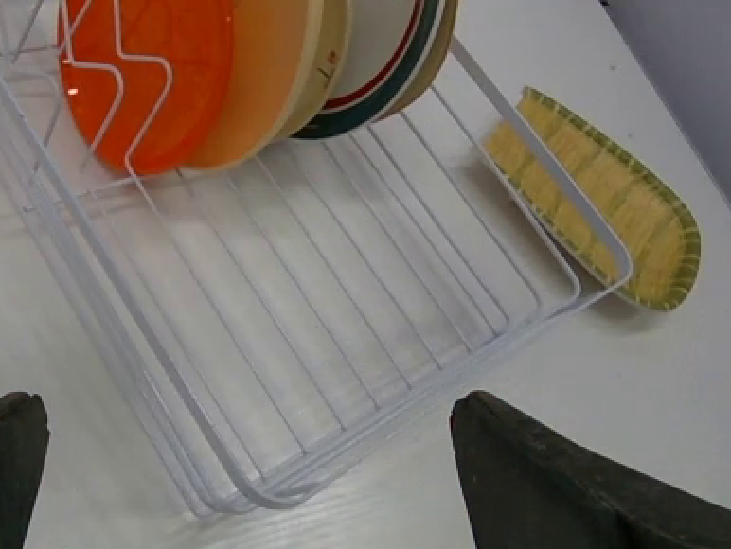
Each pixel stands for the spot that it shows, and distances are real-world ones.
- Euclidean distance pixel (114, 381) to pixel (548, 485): 32.7cm
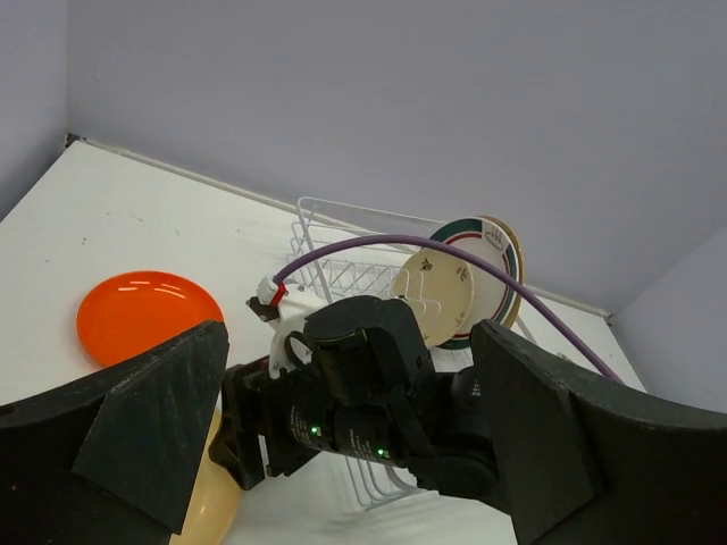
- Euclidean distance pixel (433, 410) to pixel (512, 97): 57.3cm
